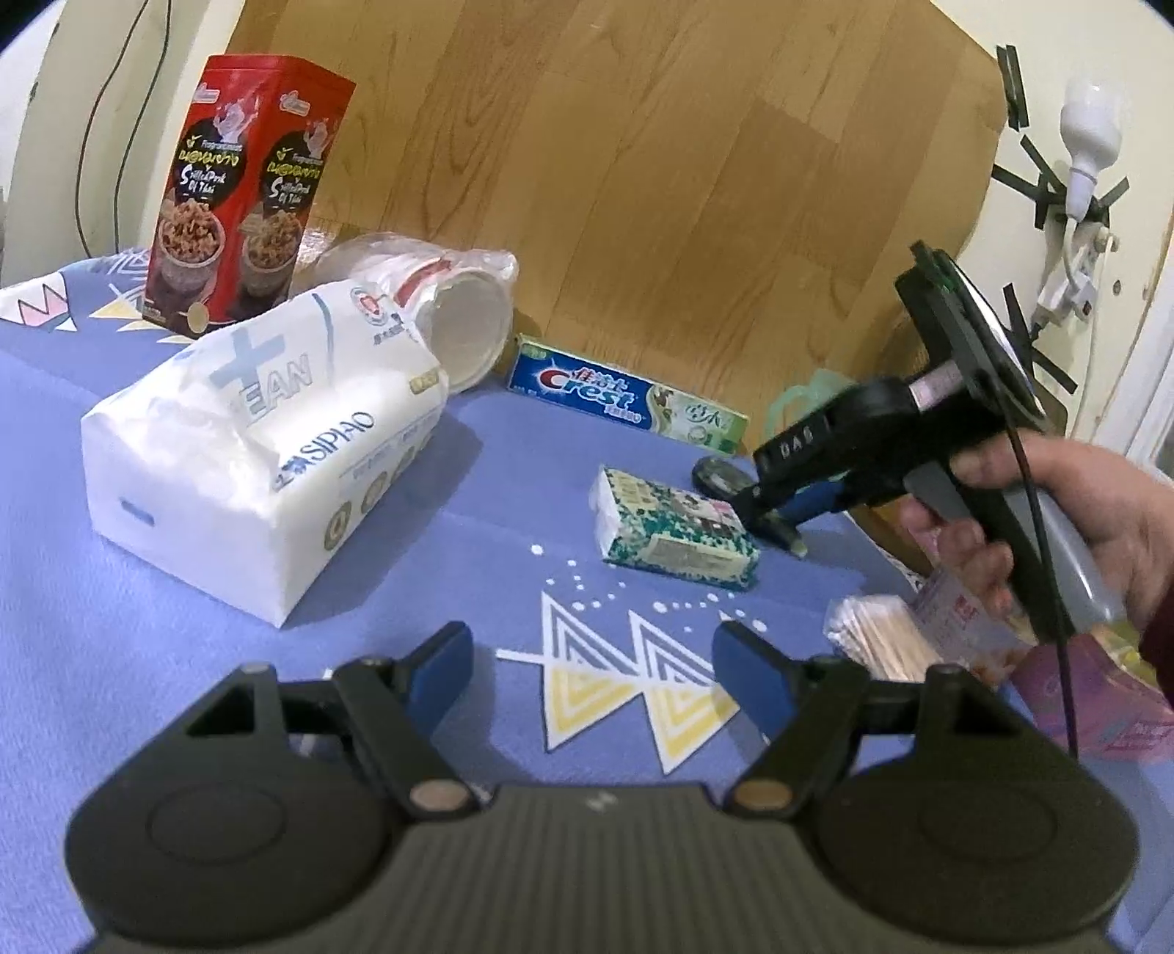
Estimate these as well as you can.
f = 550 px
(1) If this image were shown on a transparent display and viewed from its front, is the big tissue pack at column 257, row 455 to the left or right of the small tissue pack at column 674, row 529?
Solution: left
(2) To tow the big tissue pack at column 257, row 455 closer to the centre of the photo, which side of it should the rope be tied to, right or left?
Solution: right
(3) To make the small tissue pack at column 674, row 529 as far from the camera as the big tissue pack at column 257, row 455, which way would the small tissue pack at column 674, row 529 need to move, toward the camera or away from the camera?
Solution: toward the camera
